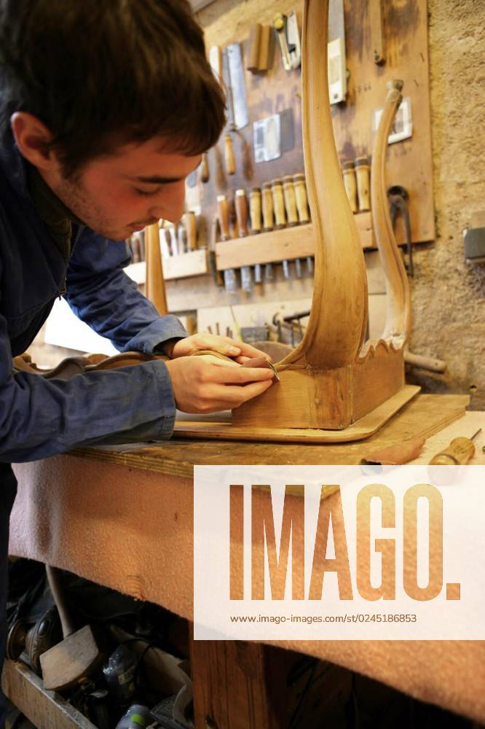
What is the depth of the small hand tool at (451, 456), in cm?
59.7
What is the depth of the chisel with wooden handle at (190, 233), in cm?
209.8
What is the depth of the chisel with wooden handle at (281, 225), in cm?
177.1
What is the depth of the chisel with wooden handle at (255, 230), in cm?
184.6
